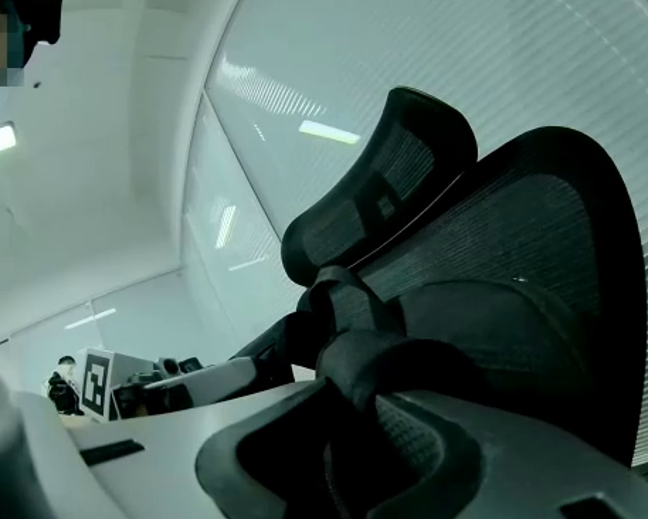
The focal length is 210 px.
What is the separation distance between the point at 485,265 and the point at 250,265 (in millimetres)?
1007

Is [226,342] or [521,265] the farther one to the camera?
[226,342]

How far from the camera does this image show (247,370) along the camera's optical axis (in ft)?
0.500

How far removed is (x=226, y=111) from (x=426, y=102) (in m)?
1.104

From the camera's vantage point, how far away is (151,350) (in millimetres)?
2050

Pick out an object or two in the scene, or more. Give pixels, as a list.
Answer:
- bag (370,363)

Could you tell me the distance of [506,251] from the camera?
171mm

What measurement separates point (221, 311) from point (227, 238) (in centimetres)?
77.6

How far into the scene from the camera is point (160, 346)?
212.0 centimetres

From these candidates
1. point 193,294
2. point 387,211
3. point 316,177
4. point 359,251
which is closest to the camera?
point 387,211

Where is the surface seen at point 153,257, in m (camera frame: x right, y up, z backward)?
(-2.294, 0.055, -2.492)

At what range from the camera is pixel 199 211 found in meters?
1.473

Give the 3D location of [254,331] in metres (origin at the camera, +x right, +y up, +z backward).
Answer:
(-0.425, -0.430, -1.229)

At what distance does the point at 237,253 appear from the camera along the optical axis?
1116 millimetres

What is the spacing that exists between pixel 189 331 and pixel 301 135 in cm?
265.5

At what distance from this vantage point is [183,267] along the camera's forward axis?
2462 mm

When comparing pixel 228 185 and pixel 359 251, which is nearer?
pixel 359 251

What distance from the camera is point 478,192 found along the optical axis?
18.2cm
